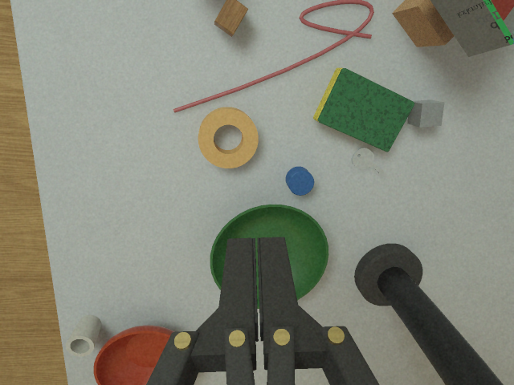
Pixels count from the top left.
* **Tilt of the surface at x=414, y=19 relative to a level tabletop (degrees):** 90
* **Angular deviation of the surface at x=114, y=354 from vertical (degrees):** 53
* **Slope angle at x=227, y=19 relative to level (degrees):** 0
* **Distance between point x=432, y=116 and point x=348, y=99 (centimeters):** 10
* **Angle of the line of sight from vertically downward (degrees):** 22
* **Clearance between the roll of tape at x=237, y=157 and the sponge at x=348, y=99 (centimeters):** 7
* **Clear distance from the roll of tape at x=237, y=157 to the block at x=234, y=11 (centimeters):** 7
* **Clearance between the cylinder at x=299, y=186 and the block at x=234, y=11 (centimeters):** 16
